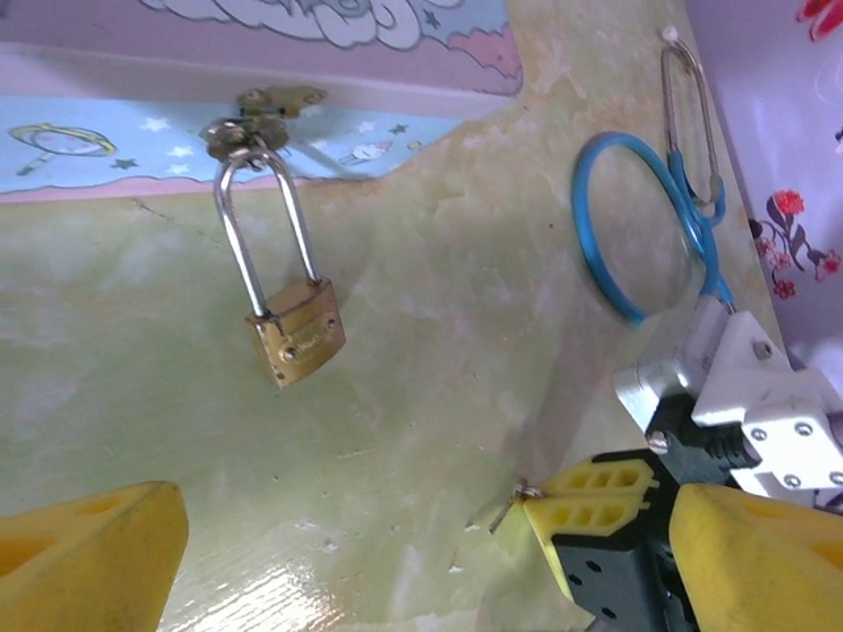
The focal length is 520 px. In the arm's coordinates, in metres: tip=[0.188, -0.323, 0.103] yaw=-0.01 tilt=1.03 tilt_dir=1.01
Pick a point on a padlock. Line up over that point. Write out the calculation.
Padlock: at (300, 340)
Where the gripper would land: (241, 476)
Gap right in the picture ≈ 0.007 m
Gap up in the picture ≈ 0.041 m
Picture right, in the arm's axes = (cos(yaw), sin(yaw)) = (cos(-0.01), sin(-0.01)) = (1.000, -0.010)
Picture up, in the arm's axes = (-sin(yaw), cos(yaw)) = (0.010, 1.000)
Move = gap right × picture right + gap up × picture up = 0.007 × (1.000, -0.010) + 0.041 × (0.010, 1.000) = (0.007, 0.041) m
Goal = tip + move = (0.188, -0.323) + (0.007, 0.041) = (0.195, -0.282) m
Distance to move = √(0.007² + 0.041²) = 0.042 m
Lined up already (within 0.02 m)? 0.042 ≥ 0.02, so no
